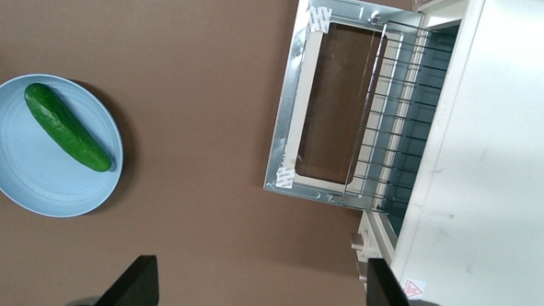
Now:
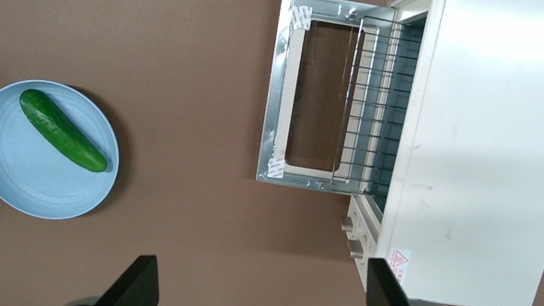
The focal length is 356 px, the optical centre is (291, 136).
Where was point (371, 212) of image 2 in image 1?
[384, 232]
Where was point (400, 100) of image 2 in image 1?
[422, 113]
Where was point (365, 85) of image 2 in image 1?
[385, 95]
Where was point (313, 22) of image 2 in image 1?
[332, 25]
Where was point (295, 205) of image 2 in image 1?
[304, 216]
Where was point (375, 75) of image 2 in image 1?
[395, 84]
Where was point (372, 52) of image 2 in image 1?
[394, 61]
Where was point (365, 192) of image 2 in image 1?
[379, 208]
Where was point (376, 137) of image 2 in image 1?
[394, 152]
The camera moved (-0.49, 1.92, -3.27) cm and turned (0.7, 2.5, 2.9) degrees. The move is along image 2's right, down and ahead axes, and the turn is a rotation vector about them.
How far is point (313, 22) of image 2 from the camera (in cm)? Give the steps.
Match in image 1: (332, 25)
Lens distortion: small
Corrected for the turn = (332, 25) rotated by (-0.7, -2.5, -2.9) degrees = (311, 29)
Shift in y = 29 − 22 = 7 px, too small to triangulate
Depth ≈ 54.5 cm
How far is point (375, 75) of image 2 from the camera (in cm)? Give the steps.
Match in image 1: (395, 84)
Lens distortion: small
Corrected for the turn = (395, 84) rotated by (-0.7, -2.5, -2.9) degrees = (376, 84)
Shift in y = 84 − 75 = 9 px, too small to triangulate
Depth ≈ 52.4 cm
